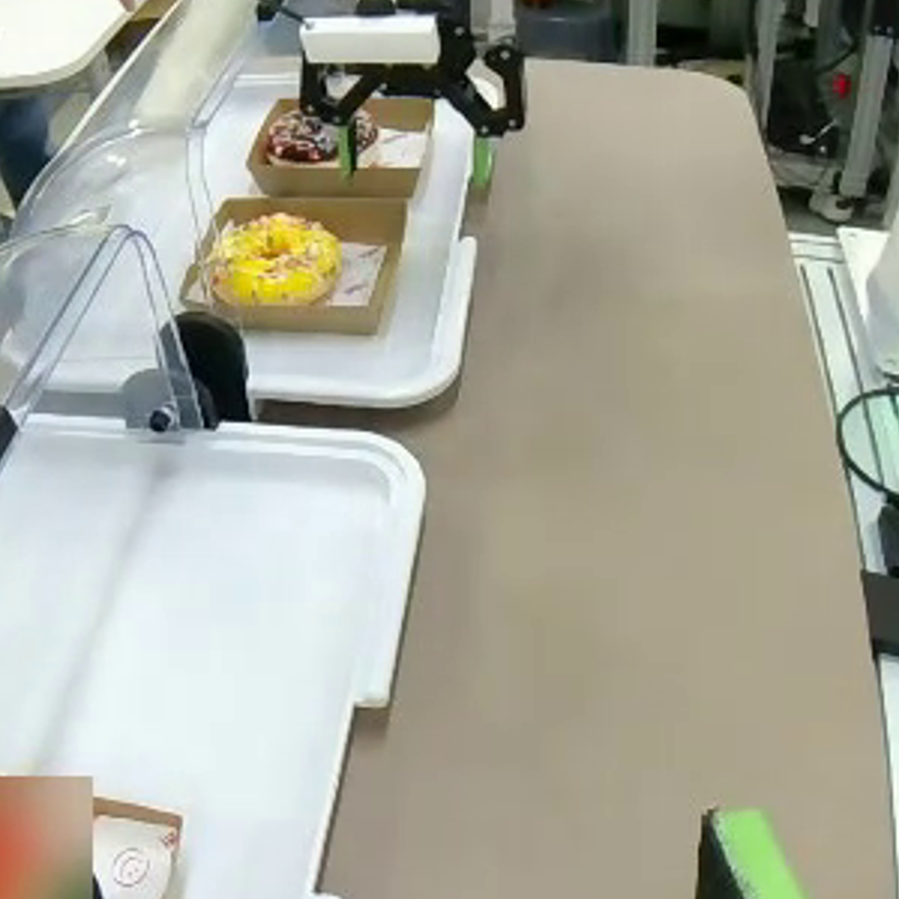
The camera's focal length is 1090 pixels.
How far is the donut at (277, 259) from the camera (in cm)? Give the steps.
True size ~ 9.2 cm
Edge pixels: (208, 259), (340, 259)
Apparent size = 340 - 208 = 132 px
Depth = focal length * true size / apparent size = 1090 * 9.2 / 132 = 76.0 cm
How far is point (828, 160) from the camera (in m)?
2.292
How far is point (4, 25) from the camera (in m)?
1.273
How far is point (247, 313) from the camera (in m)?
0.710
